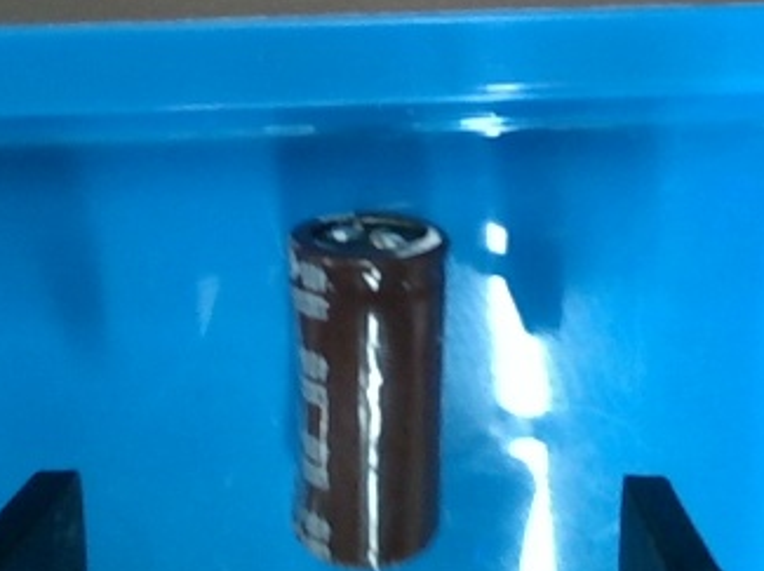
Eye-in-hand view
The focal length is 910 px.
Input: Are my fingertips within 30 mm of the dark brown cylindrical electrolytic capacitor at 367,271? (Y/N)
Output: N
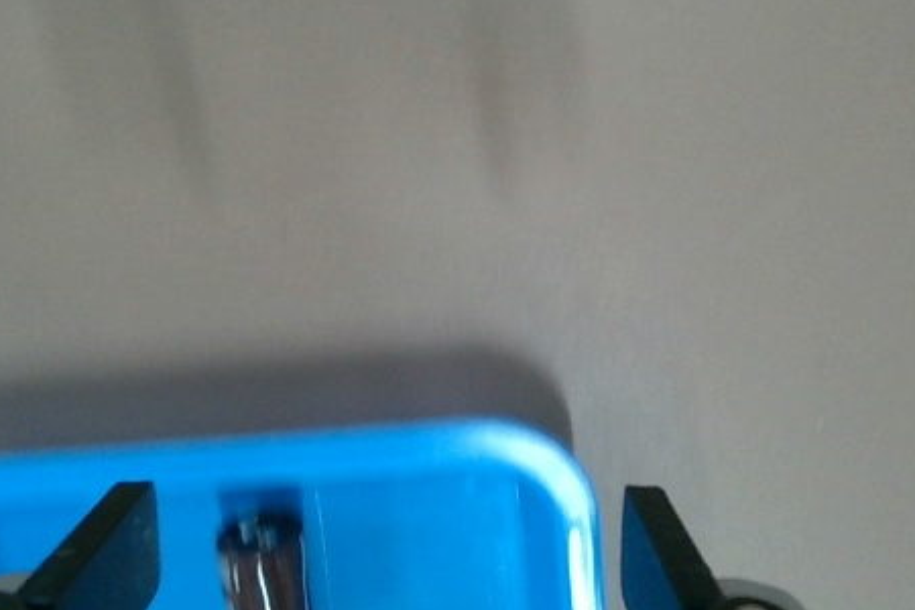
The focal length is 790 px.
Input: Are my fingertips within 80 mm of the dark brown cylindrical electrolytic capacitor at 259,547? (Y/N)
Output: N
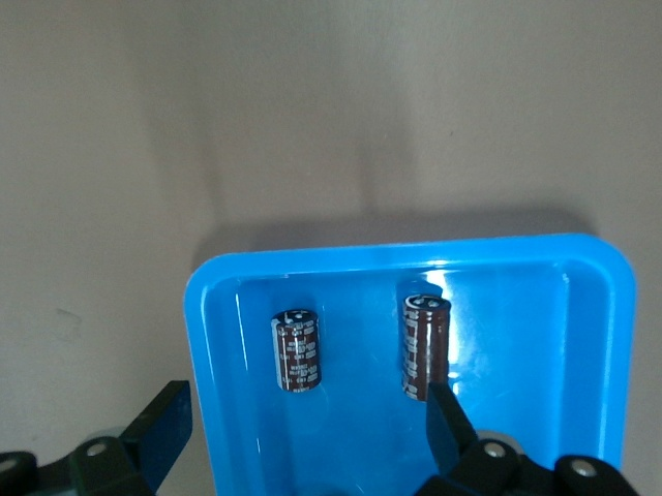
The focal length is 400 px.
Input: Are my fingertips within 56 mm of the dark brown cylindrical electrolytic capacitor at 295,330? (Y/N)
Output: N
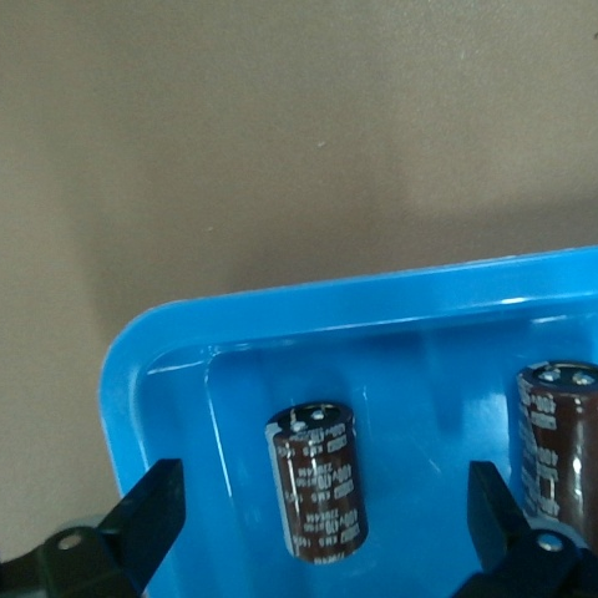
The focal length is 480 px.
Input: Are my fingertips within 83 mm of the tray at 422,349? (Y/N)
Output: Y
